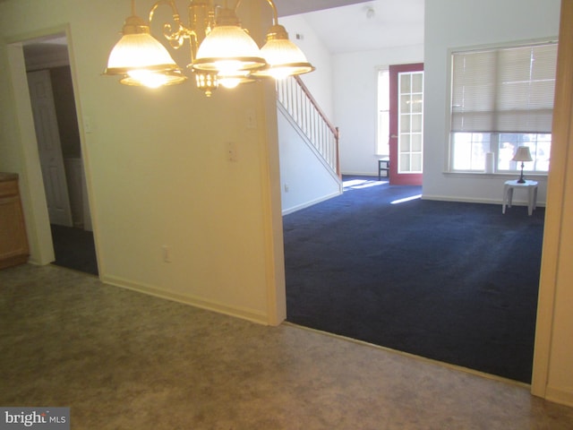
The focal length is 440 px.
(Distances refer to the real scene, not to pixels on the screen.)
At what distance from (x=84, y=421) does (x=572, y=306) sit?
2.33m

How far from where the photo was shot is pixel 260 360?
254 centimetres

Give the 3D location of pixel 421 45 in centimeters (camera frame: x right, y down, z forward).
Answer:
(258, -325, 838)

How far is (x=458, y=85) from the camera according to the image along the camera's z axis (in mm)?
6414

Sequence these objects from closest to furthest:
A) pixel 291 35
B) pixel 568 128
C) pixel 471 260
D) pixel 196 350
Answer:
pixel 568 128 < pixel 196 350 < pixel 471 260 < pixel 291 35

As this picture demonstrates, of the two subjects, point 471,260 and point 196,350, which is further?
point 471,260

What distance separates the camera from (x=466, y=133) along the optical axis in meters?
6.52

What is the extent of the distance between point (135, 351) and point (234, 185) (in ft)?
3.97

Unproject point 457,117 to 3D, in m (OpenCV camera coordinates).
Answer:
(2.54, -1.44, 6.52)

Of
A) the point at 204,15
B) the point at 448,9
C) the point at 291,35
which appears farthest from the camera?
the point at 291,35

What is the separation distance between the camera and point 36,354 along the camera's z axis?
108 inches

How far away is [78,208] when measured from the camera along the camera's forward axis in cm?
589

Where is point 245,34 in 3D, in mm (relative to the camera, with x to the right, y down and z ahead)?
(-118, -522, 1269)

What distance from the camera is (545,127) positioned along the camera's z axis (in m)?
5.94

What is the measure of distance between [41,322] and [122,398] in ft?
4.31

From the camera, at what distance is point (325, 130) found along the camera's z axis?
7.48 m

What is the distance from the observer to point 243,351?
2646 mm

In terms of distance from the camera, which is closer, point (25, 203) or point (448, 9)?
point (25, 203)

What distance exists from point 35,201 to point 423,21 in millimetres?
6925

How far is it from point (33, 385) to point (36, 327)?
80cm

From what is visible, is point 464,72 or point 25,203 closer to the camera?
point 25,203

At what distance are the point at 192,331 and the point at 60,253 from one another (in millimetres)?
2671

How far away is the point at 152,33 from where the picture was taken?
297 cm
